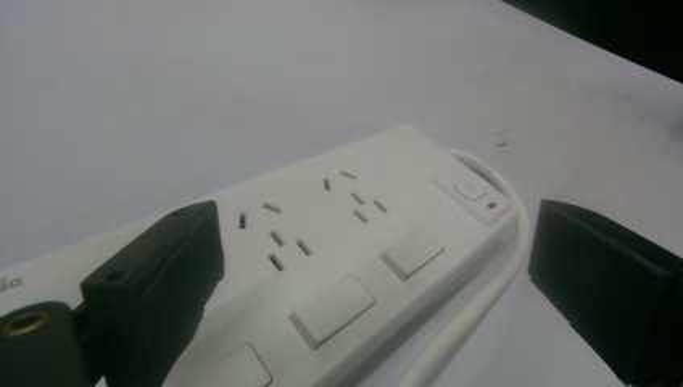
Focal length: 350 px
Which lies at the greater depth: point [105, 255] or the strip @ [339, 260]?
the strip @ [339, 260]

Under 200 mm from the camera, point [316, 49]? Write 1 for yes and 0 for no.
0

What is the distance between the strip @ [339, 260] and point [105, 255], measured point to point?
79 mm

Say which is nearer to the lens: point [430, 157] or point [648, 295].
point [648, 295]

